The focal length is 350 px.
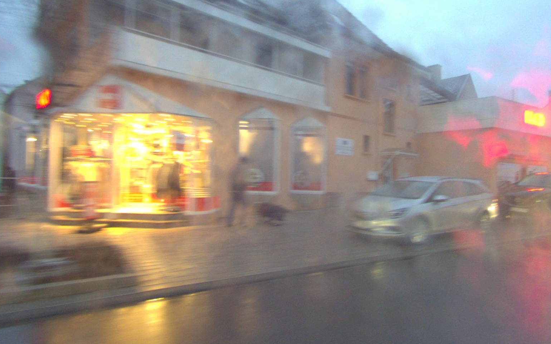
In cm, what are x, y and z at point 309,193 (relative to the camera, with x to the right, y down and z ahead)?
(129, 79, 1332)

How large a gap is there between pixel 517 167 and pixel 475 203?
39.1ft

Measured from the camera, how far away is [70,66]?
5214 millimetres

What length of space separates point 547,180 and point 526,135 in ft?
20.9

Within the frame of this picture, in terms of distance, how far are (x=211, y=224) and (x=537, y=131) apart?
62.4ft

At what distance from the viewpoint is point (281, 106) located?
13002 millimetres

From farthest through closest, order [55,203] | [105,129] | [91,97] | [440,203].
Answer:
[105,129]
[55,203]
[91,97]
[440,203]

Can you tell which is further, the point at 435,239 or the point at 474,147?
the point at 474,147

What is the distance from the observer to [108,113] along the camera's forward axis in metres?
9.02

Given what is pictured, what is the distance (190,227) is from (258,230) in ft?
6.38

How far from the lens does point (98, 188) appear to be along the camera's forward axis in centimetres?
995

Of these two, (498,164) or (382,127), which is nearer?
(498,164)

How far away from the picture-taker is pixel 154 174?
9.61 meters

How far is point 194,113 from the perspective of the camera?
9563mm

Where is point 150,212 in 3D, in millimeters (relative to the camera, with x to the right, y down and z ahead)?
(-3296, 1043, 9181)

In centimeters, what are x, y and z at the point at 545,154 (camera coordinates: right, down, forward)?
(1527, -93, 2034)

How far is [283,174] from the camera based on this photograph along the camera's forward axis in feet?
43.1

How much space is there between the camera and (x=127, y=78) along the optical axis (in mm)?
9178

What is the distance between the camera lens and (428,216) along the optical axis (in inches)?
316

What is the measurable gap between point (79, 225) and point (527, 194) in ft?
43.2

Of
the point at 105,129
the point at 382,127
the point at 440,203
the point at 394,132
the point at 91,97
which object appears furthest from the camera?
the point at 382,127

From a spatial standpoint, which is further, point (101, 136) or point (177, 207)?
point (177, 207)

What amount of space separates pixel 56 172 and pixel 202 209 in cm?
428
